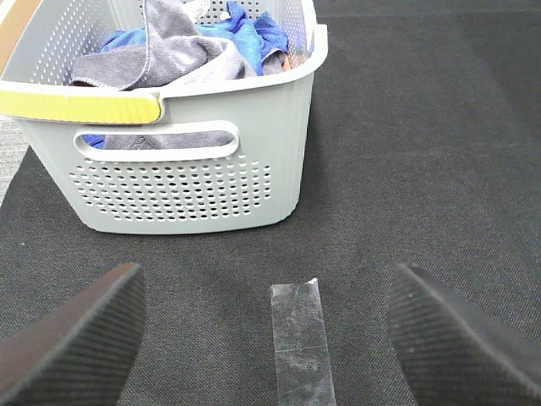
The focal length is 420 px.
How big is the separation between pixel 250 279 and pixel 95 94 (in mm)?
215

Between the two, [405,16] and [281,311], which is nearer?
[281,311]

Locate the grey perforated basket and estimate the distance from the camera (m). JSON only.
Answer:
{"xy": [187, 187], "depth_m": 0.366}

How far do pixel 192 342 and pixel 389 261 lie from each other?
0.651ft

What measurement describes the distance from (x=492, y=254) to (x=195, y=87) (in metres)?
0.33

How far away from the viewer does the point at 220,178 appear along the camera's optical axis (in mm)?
362

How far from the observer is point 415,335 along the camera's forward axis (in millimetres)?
104

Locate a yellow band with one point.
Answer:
(80, 105)

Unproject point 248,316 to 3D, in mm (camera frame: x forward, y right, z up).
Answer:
(374, -19, -118)

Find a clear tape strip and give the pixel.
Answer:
(300, 342)

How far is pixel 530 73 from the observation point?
0.60 m

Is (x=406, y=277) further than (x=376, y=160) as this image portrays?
No

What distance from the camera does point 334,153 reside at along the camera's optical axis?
19.81 inches

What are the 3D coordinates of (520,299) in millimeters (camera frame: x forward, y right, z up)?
(381, 227, -104)

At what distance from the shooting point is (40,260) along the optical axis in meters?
0.41

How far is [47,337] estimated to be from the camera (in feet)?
0.26

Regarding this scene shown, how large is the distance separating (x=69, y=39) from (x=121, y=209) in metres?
0.22

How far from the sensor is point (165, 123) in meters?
0.30

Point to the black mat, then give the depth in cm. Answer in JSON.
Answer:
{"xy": [406, 169], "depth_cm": 48.5}

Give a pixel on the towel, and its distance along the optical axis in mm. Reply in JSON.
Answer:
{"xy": [173, 51], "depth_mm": 435}

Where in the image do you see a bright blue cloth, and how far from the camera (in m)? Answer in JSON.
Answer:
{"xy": [254, 29], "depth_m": 0.600}

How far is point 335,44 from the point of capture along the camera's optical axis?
2.154ft

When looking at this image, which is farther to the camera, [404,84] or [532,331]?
[404,84]
